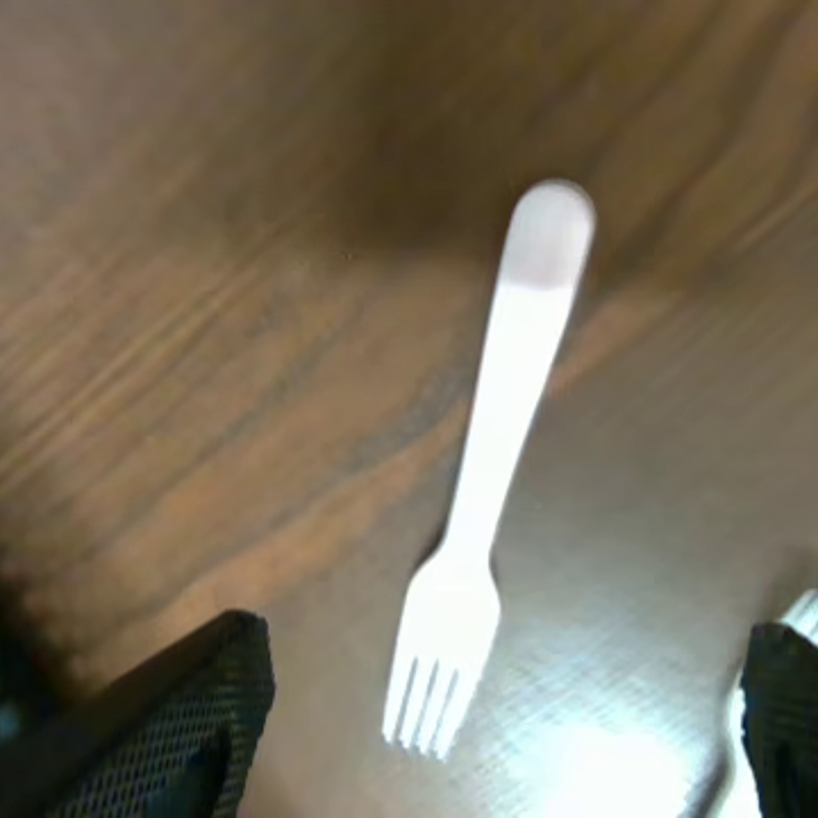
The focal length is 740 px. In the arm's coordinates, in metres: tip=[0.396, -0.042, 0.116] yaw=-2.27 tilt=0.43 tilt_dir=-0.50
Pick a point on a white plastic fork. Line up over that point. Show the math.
White plastic fork: pixel (451, 610)
Going straight down, the gripper lands at: (540, 524)
Gap right in the image ≈ -0.026 m
Gap up in the image ≈ -0.026 m
Image right, in the arm's axes = (cos(yaw), sin(yaw)) = (cos(-2.27), sin(-2.27)) = (-0.644, -0.765)
Image up, in the arm's axes = (-sin(yaw), cos(yaw)) = (0.765, -0.644)
Move = gap right × image right + gap up × image up = -0.026 × (-0.644, -0.765) + (-0.026) × (0.765, -0.644) = (-0.003, 0.037) m
New position = tip + move = (0.396, -0.042) + (-0.003, 0.037) = (0.393, -0.005) m
Length of the move = √((-0.003)² + 0.037²) = 0.037 m
Lined up before the move (within 0.02 m)? 0.037 ≥ 0.02, so no
